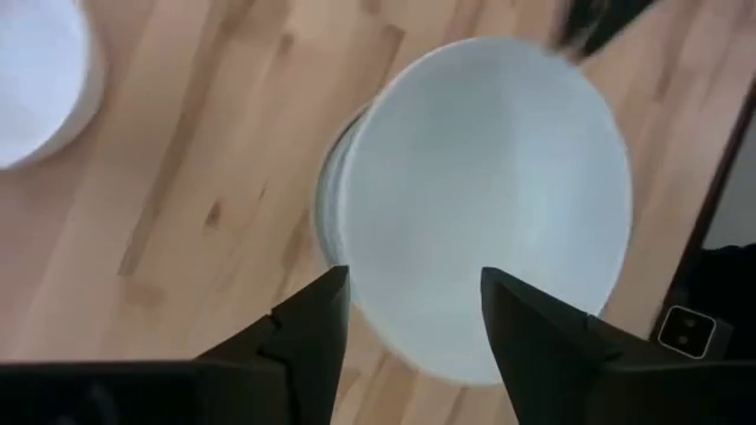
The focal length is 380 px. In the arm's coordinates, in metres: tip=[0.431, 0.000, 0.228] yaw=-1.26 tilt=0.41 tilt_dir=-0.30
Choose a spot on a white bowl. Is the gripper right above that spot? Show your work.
White bowl: at (51, 59)
Spot straight below the gripper: (333, 235)
Offset right in the image ≈ -0.194 m
Offset up in the image ≈ 0.128 m
Image right, in the arm's axes = (cos(yaw), sin(yaw)) = (cos(-1.26), sin(-1.26)) = (0.306, -0.952)
Image up, in the arm's axes = (-sin(yaw), cos(yaw)) = (0.952, 0.306)
Move = offset right · image right + offset up · image up = -0.194 · (0.306, -0.952) + 0.128 · (0.952, 0.306) = (0.062, 0.224) m
New position = tip + move = (0.431, 0.000) + (0.062, 0.224) = (0.493, 0.224) m
Distance to move = √(0.062² + 0.224²) = 0.232 m
Lined up (within 0.02 m)? 0.232 ≥ 0.02, so no
